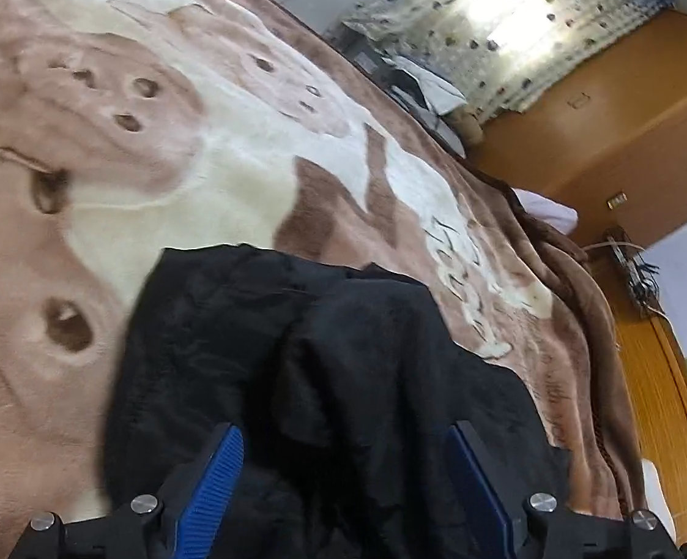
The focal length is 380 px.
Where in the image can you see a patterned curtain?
[503, 4]

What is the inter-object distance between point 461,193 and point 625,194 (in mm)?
727

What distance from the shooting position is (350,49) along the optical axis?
1.398 meters

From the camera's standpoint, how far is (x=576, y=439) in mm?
575

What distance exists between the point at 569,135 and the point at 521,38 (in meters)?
0.625

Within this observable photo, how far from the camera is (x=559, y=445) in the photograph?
57.6 cm

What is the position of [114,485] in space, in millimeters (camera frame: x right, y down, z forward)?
(-109, 93, 134)

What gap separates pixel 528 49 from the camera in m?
1.397

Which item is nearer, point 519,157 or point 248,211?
point 248,211

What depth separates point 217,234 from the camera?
0.304m

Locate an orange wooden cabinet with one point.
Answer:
(655,114)

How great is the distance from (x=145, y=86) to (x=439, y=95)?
1435mm

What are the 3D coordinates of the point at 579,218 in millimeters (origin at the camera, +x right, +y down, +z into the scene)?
(862, -249, 1185)

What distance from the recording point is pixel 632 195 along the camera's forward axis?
3.557ft

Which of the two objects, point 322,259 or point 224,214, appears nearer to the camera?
point 224,214

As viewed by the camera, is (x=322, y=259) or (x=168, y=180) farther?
(x=322, y=259)

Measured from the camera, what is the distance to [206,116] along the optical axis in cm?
37.3

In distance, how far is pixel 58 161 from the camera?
0.217 metres

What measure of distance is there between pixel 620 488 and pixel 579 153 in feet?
3.566
